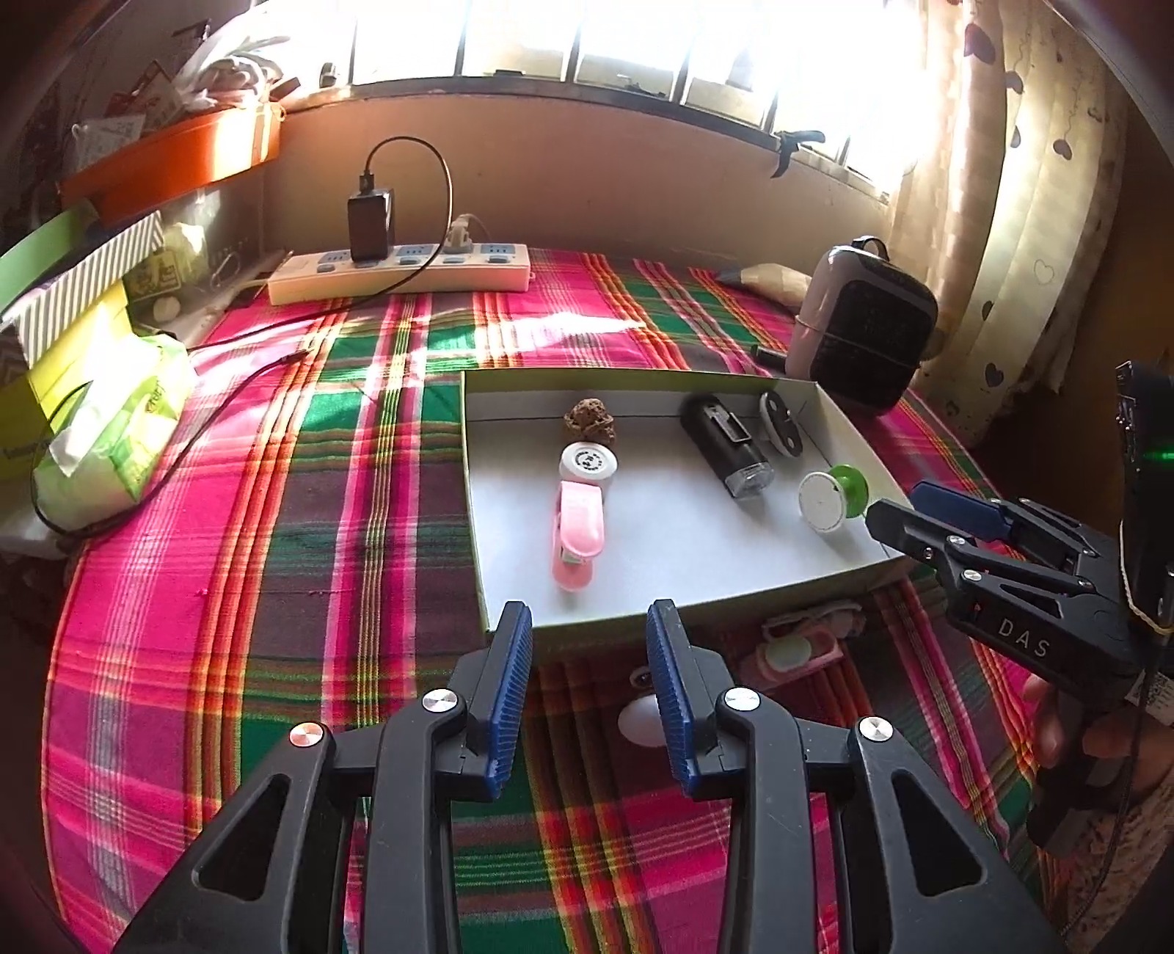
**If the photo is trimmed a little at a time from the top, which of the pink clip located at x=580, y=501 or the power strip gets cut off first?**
the power strip

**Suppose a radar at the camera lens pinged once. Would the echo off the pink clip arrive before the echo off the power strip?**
yes

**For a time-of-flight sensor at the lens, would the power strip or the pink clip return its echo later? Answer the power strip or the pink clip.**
the power strip

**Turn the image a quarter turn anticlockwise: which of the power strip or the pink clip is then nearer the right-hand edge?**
the pink clip

